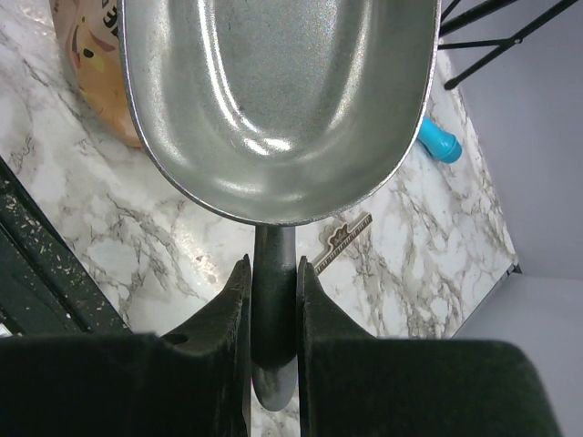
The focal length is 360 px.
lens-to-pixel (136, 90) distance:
0.094 m
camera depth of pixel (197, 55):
0.105 m
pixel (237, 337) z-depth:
0.077 m
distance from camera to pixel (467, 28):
0.618 m
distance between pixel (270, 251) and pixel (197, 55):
0.063 m
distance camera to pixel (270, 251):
0.116 m
